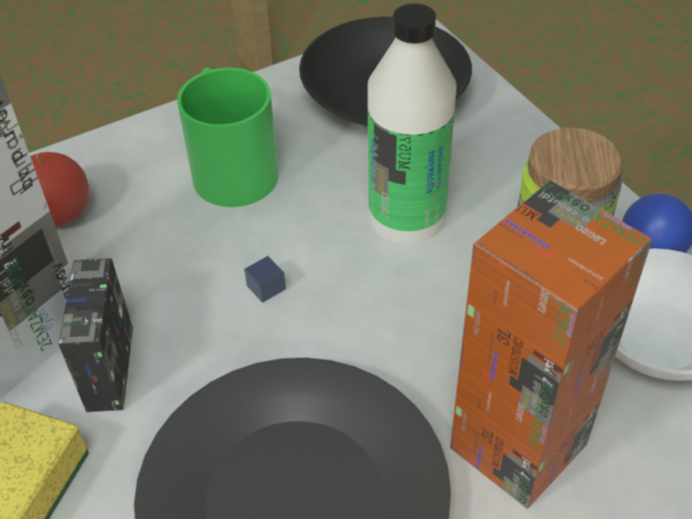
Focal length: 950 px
Question: Along the viewing direction, how far away is the box near (541, 336) (cm)? Digits only.
Answer: 50.9

Question: What's the spatial distance between the ball near (662, 221) and the bottle near (410, 131) (cm)? Digits only.
Answer: 20.7

Question: How far away from the viewer does the point at (94, 366) sit (cm)? Digits only.
Answer: 64.7

